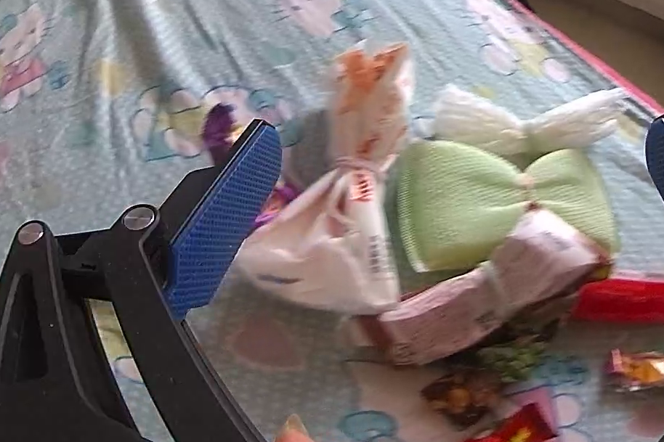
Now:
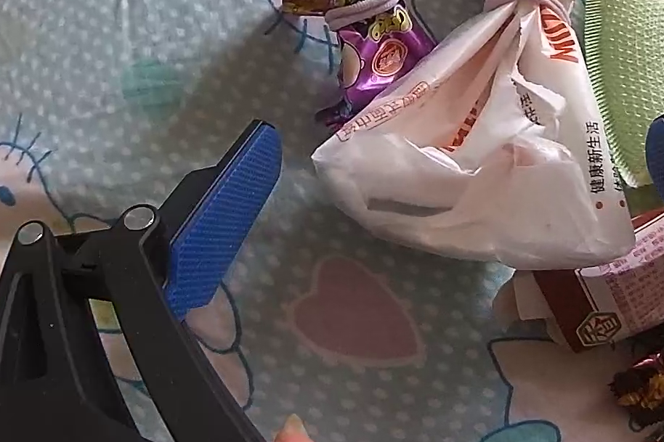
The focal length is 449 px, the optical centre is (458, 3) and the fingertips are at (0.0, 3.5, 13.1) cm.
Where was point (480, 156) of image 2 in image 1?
[305, 253]
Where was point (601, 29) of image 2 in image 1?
[412, 173]
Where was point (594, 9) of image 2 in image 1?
[409, 159]
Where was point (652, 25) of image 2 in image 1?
[447, 166]
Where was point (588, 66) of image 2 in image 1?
[396, 199]
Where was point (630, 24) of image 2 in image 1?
[432, 167]
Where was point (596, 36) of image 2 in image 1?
[409, 178]
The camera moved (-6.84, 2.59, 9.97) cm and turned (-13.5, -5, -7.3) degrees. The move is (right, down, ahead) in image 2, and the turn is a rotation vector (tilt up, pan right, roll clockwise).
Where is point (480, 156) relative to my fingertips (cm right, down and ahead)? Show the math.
Same point in image 1: (305, 253)
Lens distortion: too large to triangulate
Depth: about 9.9 cm
Right of the camera = (x - centre x) * depth / focal length = (480 - 458) * 9.9 / 449 = 0.5 cm
Down from the camera = (y - centre y) * depth / focal length = (156 - 3) * 9.9 / 449 = 3.4 cm
From the fingertips = (right, down, depth) - fingertips = (0.5, 3.4, 9.9) - (0.0, 3.5, 13.1) = (0.5, -0.1, -3.2) cm
Between the fingers? maybe
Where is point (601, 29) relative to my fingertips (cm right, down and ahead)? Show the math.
Same point in image 1: (412, 173)
Lens distortion: small
Without the rotation = (412, 173) rotated by (13.5, 5, 7.3) degrees = (439, 55)
Parallax in x = 439 - 601 = -162 px
Pixels from centre = 439 - 458 = -19 px
Depth = (focal length * move right - pixels from centre * move ahead) / parallax = (449 * (-6.84) - (-19) * 9.97) / (-162) = (-3071.16 - (-189.43)) / (-162) = -2881.73 / (-162) = 17.8 cm
Right of the camera: about 5.9 cm
Down from the camera: about 1.1 cm
From the fingertips = (right, down, depth) - fingertips = (5.9, 1.1, 17.8) - (0.0, 3.5, 13.1) = (5.9, -2.4, 4.7) cm
Between the fingers? no
